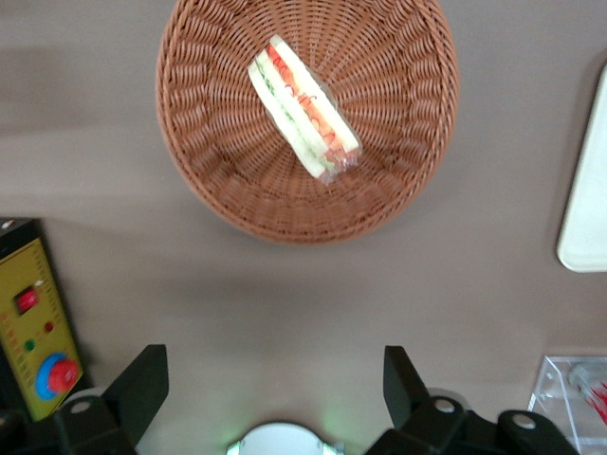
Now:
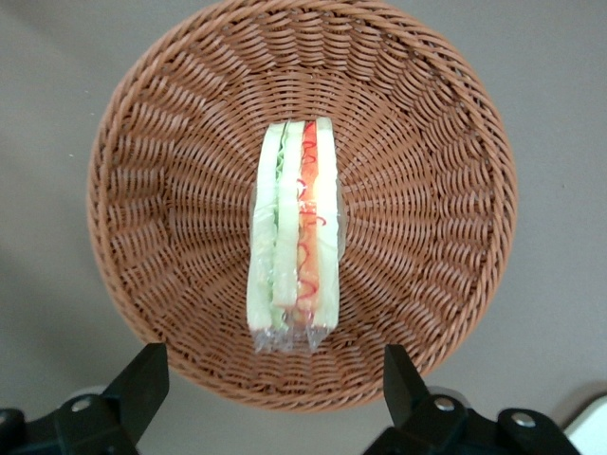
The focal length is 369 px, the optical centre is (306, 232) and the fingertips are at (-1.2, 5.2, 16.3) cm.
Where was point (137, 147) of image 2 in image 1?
[192, 142]
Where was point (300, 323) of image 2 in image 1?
[339, 157]
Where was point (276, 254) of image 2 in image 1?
[302, 133]
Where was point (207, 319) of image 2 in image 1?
[303, 208]
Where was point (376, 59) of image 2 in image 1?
out of view
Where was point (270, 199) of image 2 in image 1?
[278, 108]
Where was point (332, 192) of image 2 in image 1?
[308, 77]
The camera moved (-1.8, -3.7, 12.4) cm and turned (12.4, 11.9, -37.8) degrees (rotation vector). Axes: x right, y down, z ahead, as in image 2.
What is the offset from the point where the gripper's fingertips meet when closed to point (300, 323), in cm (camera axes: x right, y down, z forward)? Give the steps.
Same point in image 1: (339, 157)
Lens distortion: small
Without the rotation = (339, 157) rotated by (-12.4, -11.9, 37.8) degrees = (280, 244)
Shift in y = 244 − 323 = -79 px
Pixels from centre = 244 − 232 = 12 px
Depth = (focal length × move down − pixels from centre × move ahead) / shift = (369 × (-3.7) − 12 × 12.4) / (-79) = (-1365.3 − 148.8) / (-79) = -1514.1 / (-79) = 19.2 cm
Right of the camera = (x − centre x) × depth / focal length = (300 − 306) × 19.2 / 369 = -0.3 cm
Down from the camera = (y − centre y) × depth / focal length = (323 − 232) × 19.2 / 369 = 4.7 cm
Offset = (right, down, depth) − fingertips = (-0.3, 4.7, 19.2) − (-1.2, 5.2, 16.3) = (0.9, -0.5, 2.9) cm
Between the fingers? no
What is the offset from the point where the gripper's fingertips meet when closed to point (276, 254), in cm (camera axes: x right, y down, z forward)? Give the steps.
Same point in image 1: (302, 133)
Lens distortion: small
Without the rotation = (302, 133) rotated by (-12.4, -11.9, 37.8) degrees = (266, 203)
Shift in y = 203 − 254 = -51 px
Pixels from centre = 203 − 232 = -29 px
Depth = (focal length × move down − pixels from centre × move ahead) / shift = (369 × (-3.7) − (-29) × 12.4) / (-51) = (-1365.3 − (-359.6)) / (-51) = -1005.7 / (-51) = 19.7 cm
Right of the camera = (x − centre x) × depth / focal length = (276 − 306) × 19.7 / 369 = -1.6 cm
Down from the camera = (y − centre y) × depth / focal length = (254 − 232) × 19.7 / 369 = 1.2 cm
Offset = (right, down, depth) − fingertips = (-1.6, 1.2, 19.7) − (-1.2, 5.2, 16.3) = (-0.4, -4.0, 3.4) cm
Between the fingers? no
